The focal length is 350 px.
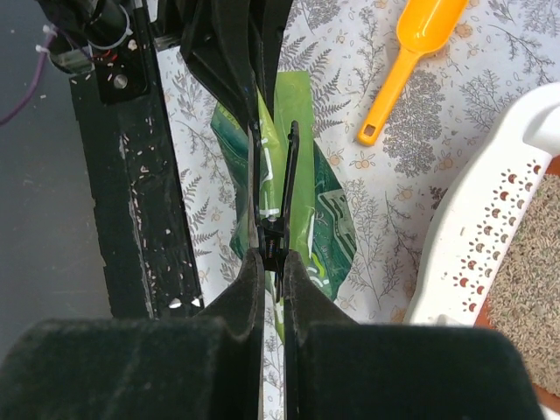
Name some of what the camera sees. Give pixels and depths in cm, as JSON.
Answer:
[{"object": "orange plastic scoop", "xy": [409, 54], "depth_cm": 37.8}, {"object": "clean litter", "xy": [528, 262], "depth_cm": 36.2}]

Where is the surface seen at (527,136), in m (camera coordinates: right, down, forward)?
(0.204, -0.064, 0.281)

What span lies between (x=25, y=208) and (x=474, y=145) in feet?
1.928

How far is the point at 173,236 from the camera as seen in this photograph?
0.440 meters

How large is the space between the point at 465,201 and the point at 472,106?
0.589ft

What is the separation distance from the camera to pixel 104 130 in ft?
1.520

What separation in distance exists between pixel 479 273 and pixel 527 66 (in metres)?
0.280

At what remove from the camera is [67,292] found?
1.477ft

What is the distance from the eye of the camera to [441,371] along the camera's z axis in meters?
0.031

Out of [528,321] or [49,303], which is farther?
[49,303]

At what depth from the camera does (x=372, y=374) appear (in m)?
0.031

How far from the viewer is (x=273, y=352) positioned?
407 mm

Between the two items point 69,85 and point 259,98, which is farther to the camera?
point 69,85

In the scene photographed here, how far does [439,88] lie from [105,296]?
0.493m

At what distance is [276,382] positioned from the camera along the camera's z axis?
406mm

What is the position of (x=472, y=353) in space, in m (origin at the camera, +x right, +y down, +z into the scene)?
(0.018, 0.013, 0.032)

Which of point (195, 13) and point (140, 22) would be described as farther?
point (140, 22)

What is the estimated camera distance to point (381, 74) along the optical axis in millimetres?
421
